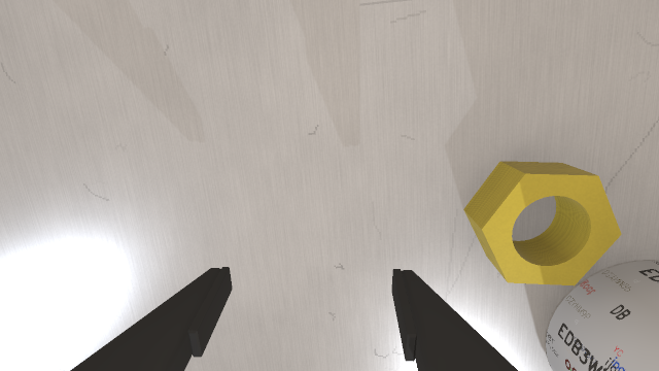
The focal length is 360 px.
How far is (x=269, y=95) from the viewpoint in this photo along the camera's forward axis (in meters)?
0.131

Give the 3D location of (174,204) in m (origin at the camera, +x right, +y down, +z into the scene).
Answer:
(-0.063, 0.008, 0.145)

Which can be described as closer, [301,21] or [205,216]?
[301,21]

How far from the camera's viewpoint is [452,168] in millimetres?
134

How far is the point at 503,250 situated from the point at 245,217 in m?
0.096

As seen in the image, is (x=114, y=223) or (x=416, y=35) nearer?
(x=416, y=35)

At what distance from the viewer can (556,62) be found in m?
0.122

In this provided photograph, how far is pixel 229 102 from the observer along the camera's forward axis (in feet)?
0.435

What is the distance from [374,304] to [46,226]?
0.142m

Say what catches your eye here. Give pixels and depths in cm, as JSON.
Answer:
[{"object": "nut", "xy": [566, 233], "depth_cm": 12.8}]

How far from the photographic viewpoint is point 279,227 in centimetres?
14.5

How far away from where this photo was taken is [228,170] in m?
0.140

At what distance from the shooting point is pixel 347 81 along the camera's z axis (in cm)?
12.8

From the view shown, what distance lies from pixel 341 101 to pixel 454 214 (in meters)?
0.062

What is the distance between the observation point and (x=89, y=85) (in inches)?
5.28

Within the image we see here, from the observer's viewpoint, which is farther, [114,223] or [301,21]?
[114,223]

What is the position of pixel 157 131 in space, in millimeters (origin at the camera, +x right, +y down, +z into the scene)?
(-66, -21, 137)

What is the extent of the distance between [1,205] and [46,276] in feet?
0.115
